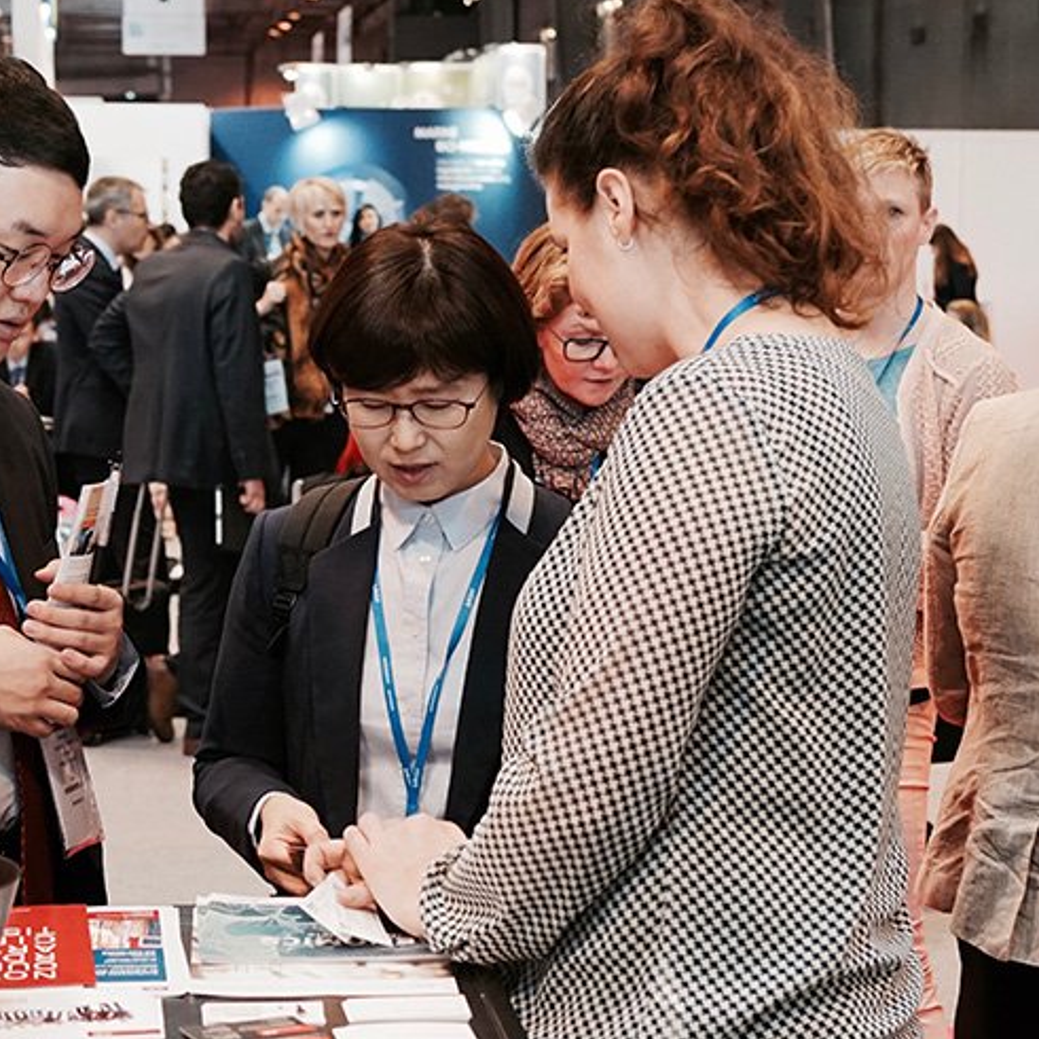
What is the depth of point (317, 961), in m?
1.601
